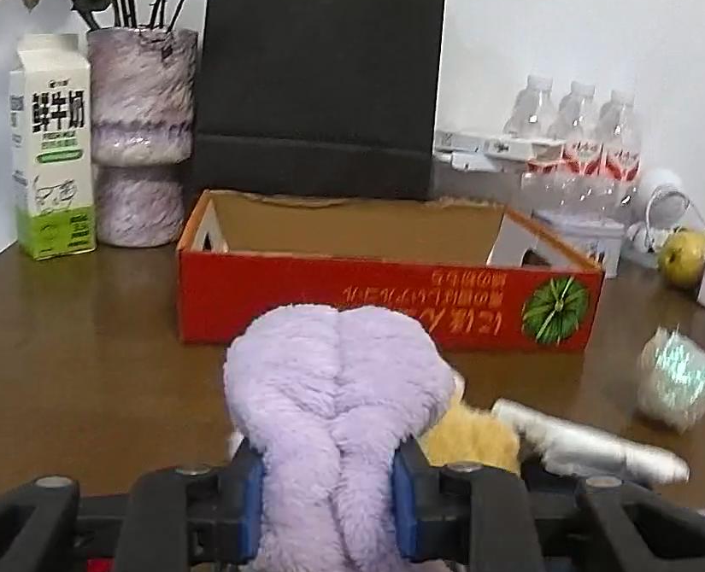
Behind point (60,392), at a greater camera distance, sits point (437,147), by 329mm.
A straight line from point (197,524) to point (60,392) would be 315mm long.
Looking through the camera, point (197,524) is about 96mm away.
The depth of point (273,24) is 614mm.
